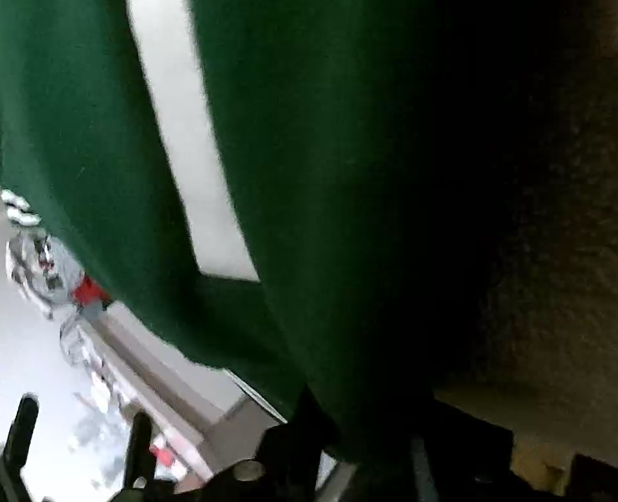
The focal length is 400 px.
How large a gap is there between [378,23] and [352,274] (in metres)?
0.043

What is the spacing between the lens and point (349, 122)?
0.056 meters

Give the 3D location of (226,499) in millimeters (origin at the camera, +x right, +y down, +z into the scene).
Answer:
(-18, 49, 68)

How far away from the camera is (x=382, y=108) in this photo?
0.174ft

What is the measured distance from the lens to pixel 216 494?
2.76 inches

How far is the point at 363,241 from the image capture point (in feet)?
0.221

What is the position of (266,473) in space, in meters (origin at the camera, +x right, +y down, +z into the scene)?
(-0.011, 0.049, 0.079)

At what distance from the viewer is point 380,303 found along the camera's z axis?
74mm

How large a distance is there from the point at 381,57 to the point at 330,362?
64 mm

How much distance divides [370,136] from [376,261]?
2.3 centimetres

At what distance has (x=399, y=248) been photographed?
6.7cm

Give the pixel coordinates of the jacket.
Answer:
[340,177]

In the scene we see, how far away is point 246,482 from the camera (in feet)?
0.246

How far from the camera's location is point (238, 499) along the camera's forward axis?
6.9 centimetres
